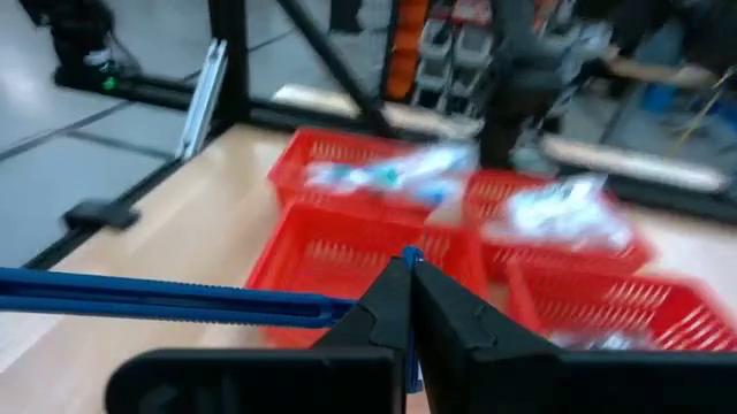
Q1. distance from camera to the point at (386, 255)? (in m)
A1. Approximately 0.317 m

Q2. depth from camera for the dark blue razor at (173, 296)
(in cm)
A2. Approximately 9.5 cm

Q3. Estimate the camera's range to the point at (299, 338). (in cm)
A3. Approximately 24.0 cm

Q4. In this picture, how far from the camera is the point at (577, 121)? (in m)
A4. Approximately 2.968 m

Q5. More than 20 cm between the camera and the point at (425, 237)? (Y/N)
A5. Y

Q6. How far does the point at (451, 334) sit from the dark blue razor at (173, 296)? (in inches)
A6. Approximately 2.8 in

